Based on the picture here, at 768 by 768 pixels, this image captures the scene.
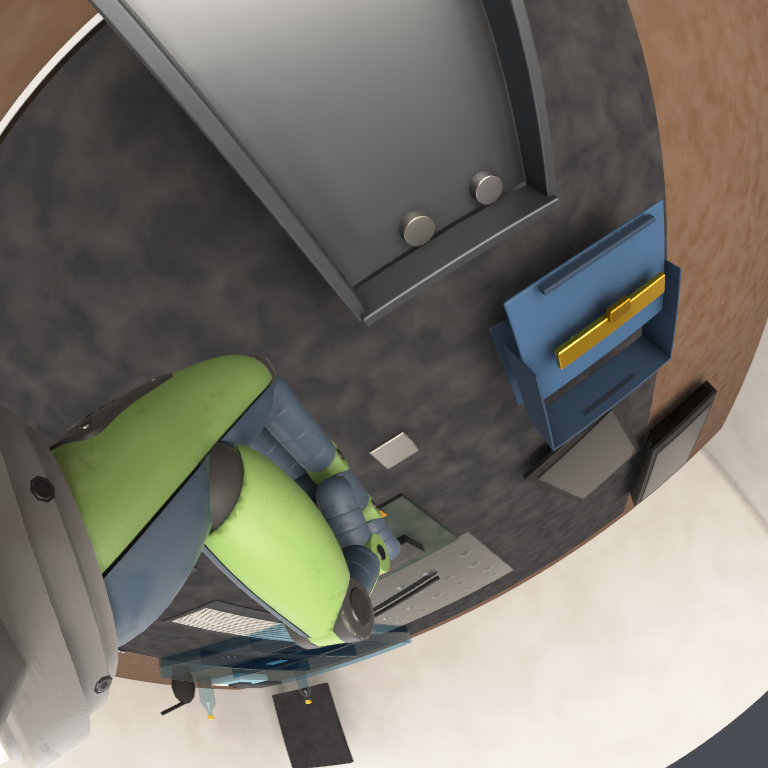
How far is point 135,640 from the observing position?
2.349 ft

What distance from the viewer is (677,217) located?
382 mm

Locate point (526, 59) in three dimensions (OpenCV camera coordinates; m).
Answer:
(0.083, -0.190, 0.148)

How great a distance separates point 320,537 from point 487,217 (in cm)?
25.4

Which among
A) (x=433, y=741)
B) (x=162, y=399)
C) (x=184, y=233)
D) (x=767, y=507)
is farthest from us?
(x=433, y=741)

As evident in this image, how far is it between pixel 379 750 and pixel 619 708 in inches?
57.97

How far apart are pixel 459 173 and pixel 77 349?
35.1cm

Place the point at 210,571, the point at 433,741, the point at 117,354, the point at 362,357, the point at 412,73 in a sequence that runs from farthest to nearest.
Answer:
1. the point at 433,741
2. the point at 210,571
3. the point at 362,357
4. the point at 117,354
5. the point at 412,73

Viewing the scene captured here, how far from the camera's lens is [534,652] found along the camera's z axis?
63.52 inches

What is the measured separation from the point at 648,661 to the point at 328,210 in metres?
2.406

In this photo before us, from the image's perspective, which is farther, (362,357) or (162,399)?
(362,357)

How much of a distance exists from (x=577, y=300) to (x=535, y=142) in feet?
0.521

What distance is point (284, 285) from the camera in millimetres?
290

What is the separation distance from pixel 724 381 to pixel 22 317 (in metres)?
1.610

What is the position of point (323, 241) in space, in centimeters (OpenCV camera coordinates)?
(-4.2, -9.8, 24.2)

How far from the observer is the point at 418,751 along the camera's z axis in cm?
146.8

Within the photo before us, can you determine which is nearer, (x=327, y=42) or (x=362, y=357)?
(x=327, y=42)

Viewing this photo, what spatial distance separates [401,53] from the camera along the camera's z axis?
155 millimetres

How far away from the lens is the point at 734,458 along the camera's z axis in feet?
4.688

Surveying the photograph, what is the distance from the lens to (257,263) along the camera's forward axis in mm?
271

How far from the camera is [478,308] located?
1.208ft

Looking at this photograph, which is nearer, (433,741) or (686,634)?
(686,634)

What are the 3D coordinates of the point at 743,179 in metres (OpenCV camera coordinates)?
(0.645, -0.367, 0.368)
